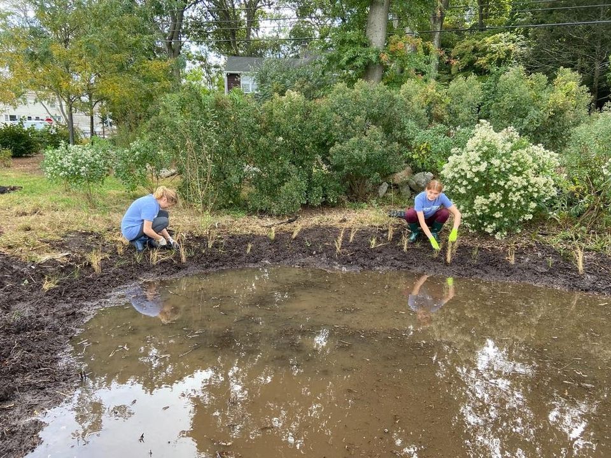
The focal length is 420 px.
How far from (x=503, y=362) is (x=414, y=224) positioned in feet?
9.52

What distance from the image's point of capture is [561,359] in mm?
3484

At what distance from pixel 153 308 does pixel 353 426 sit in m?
2.54

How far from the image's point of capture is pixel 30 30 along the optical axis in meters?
10.8

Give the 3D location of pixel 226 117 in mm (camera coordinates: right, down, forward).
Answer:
(-1380, -1961, 7289)

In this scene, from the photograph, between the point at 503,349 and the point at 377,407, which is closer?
the point at 377,407

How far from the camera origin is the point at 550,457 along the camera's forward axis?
2.44 meters

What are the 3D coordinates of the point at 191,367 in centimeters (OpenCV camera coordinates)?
(-90, 110, 328)

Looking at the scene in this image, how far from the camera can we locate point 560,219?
20.6ft

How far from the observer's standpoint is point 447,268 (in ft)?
18.2

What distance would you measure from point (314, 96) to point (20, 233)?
22.8 feet

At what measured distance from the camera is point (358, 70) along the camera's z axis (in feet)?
37.7

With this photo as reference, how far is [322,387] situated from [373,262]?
2886mm

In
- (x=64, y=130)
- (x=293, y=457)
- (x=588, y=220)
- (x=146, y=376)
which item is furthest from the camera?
(x=64, y=130)

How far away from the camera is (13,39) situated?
1028 centimetres

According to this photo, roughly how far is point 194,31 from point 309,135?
23278 millimetres

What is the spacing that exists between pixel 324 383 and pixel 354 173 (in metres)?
5.54

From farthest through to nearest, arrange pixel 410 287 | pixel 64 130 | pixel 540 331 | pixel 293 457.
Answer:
pixel 64 130 > pixel 410 287 > pixel 540 331 > pixel 293 457

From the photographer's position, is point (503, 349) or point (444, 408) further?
point (503, 349)

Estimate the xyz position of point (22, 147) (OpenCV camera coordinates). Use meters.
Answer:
(-10.44, -3.02, 15.32)

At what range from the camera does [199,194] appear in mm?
6414

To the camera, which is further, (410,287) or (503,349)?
(410,287)

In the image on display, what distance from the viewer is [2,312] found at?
3.82 metres
